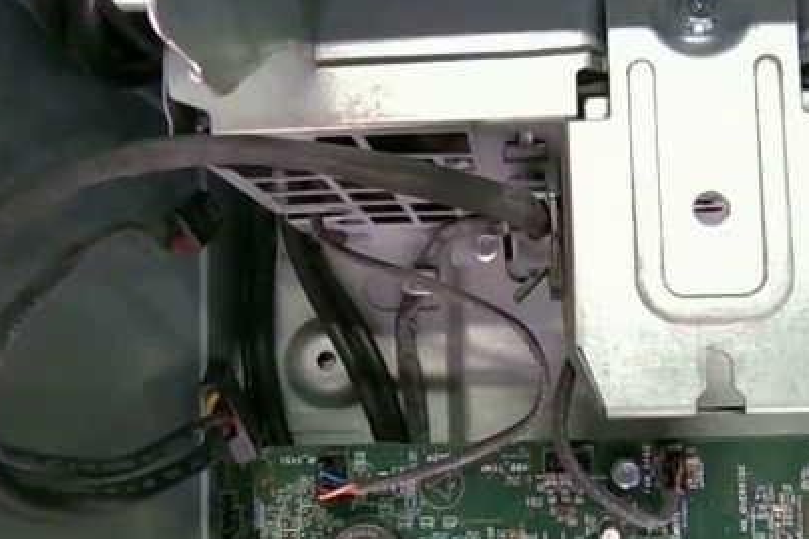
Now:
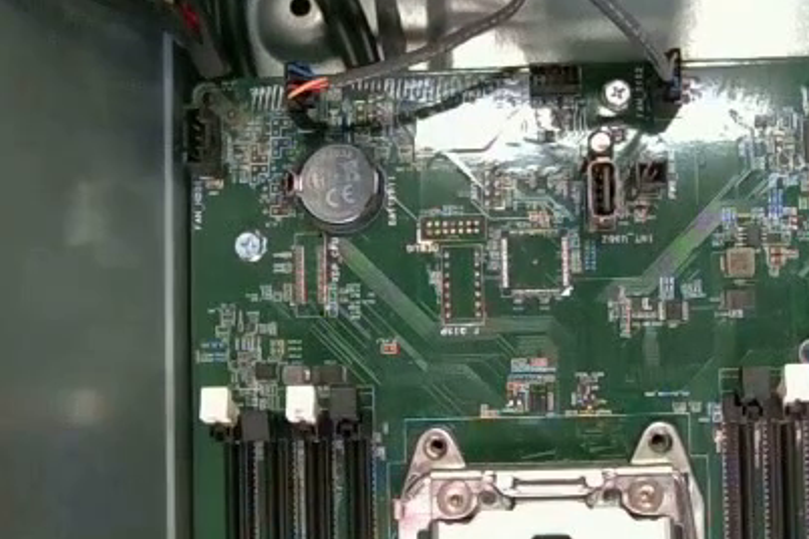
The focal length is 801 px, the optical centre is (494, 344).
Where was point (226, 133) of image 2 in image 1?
[258, 500]
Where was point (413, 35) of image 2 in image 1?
[433, 382]
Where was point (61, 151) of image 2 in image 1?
out of view
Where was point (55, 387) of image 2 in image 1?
out of view
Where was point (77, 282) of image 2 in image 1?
out of view
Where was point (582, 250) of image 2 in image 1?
out of view
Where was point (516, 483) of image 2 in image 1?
out of view
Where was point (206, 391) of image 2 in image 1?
out of view
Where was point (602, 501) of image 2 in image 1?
out of view
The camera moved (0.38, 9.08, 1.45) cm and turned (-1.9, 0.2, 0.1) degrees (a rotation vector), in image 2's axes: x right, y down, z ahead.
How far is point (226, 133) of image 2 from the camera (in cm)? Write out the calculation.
Match in image 1: (258, 500)
Lens distortion: small
Corrected for the turn = (258, 500) rotated by (1.9, -0.2, -0.1) degrees = (257, 473)
Shift in y = 473 - 133 = 340 px
Pixels from centre = 473 - 344 = 129 px
Depth = (focal length · move down - pixels from centre · move ahead) / shift = (801 · 9.08 - 129 · 1.45) / 340 = (7273.08 - 187.05) / 340 = 7086.03 / 340 = 20.8 cm
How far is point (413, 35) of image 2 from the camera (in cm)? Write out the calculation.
Match in image 1: (433, 382)
Lens distortion: small
Corrected for the turn = (433, 382) rotated by (1.9, -0.2, -0.1) degrees = (430, 356)
Shift in y = 356 - 35 = 321 px
Pixels from centre = 356 - 344 = 12 px
Depth = (focal length · move down - pixels from centre · move ahead) / shift = (801 · 9.08 - 12 · 1.45) / 321 = (7273.08 - 17.4) / 321 = 7255.68 / 321 = 22.6 cm
